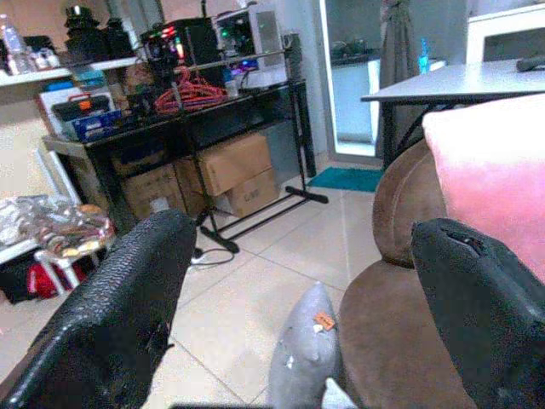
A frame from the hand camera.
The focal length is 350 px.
Let me know the depth of point 121,245.
Answer: About 7.3 cm.
What distance is point 163,268 from the camera at?
Answer: About 7.6 cm.
Looking at this photo, what's the depth of point 413,177?
Answer: About 80.1 cm.
Which is closest to the camera between point 475,325 and point 387,365?
Answer: Point 475,325.
